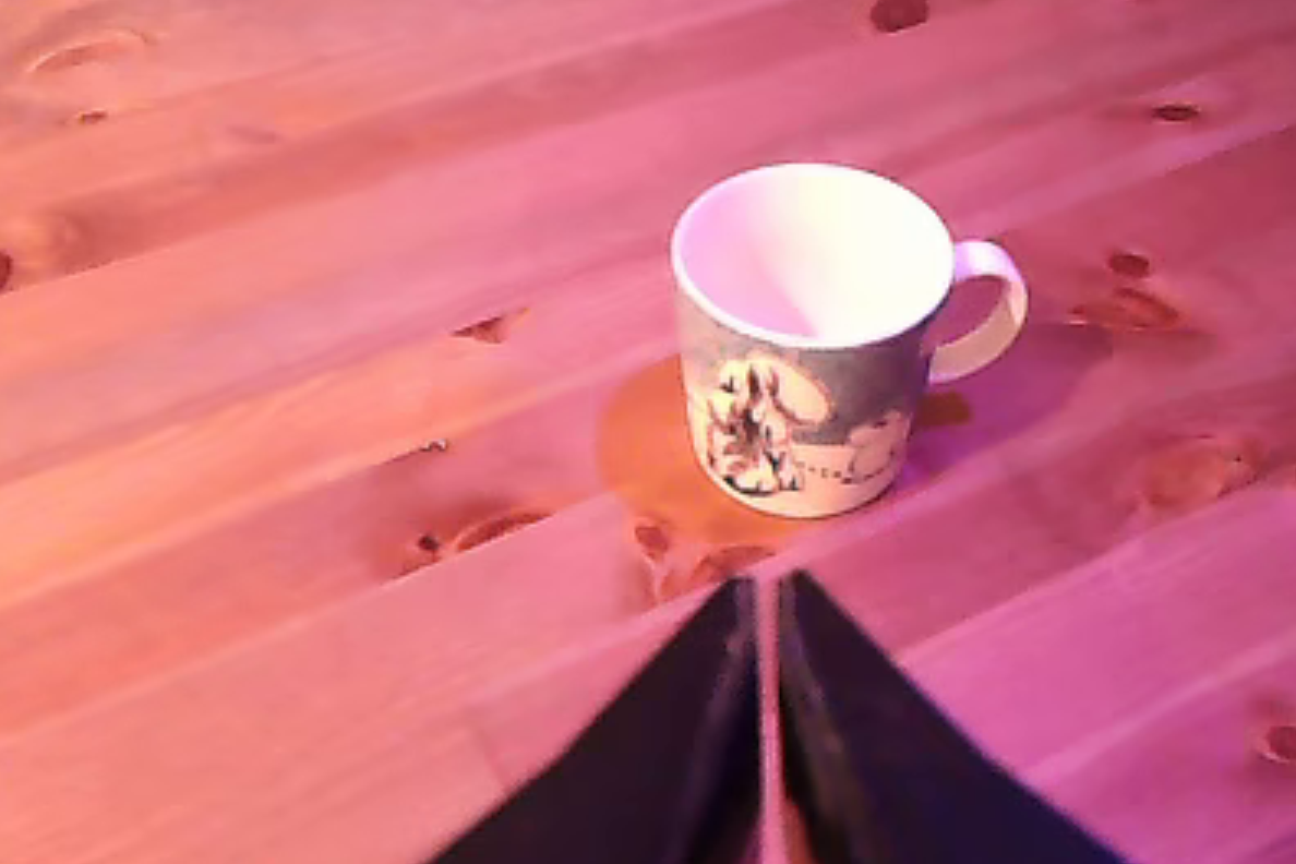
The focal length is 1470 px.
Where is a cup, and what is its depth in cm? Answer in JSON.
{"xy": [813, 266], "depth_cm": 46.9}
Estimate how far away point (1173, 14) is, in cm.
72.1
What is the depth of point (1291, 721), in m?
0.418
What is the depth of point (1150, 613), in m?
0.446
